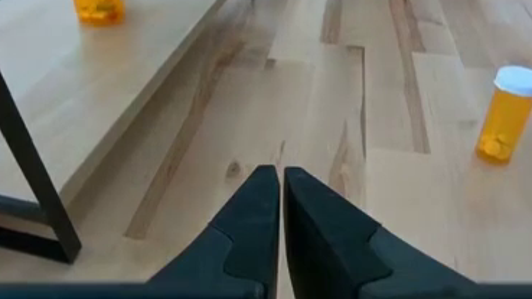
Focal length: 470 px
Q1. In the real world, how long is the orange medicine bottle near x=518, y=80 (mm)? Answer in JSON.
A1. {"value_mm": 76}

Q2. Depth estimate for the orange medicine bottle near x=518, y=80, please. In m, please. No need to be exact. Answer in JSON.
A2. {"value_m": 0.33}

